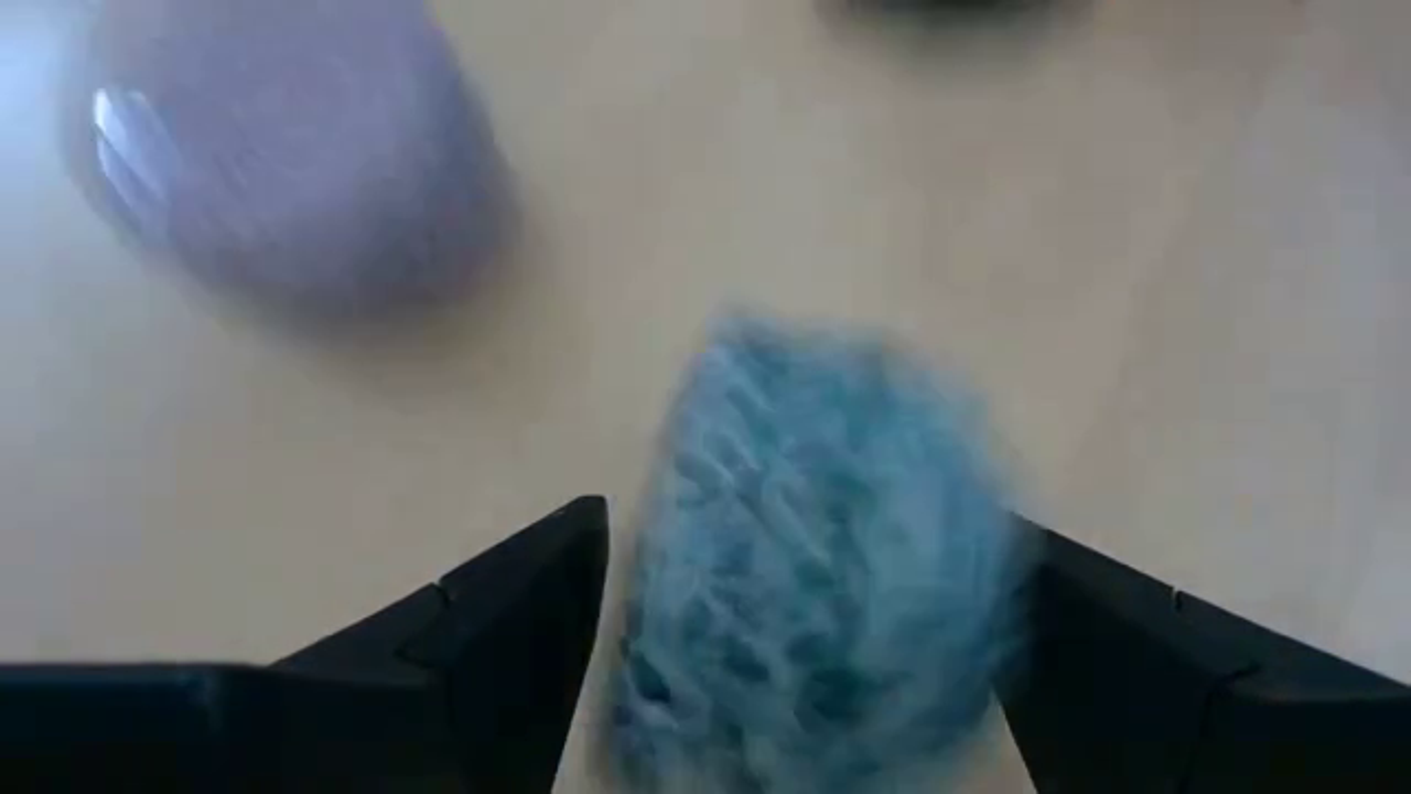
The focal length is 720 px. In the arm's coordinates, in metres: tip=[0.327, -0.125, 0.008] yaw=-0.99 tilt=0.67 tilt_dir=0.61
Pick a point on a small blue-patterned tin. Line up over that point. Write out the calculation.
Small blue-patterned tin: at (816, 541)
Going straight down, the gripper lands at: (778, 528)
Offset right in the picture ≈ 0.003 m
Offset up in the picture ≈ -0.005 m
Picture right, in the arm's axes = (cos(yaw), sin(yaw)) = (cos(-0.99), sin(-0.99)) = (0.549, -0.836)
Picture up, in the arm's axes = (-sin(yaw), cos(yaw)) = (0.836, 0.549)
Move = offset right · picture right + offset up · picture up = 0.003 · (0.549, -0.836) + (-0.005) · (0.836, 0.549) = (-0.003, -0.005) m
Goal = tip + move = (0.327, -0.125) + (-0.003, -0.005) = (0.324, -0.130) m
Length of the move = √((-0.003)² + (-0.005)²) = 0.006 m
Already lined up (within 0.02 m)? 0.006 < 0.02, so yes
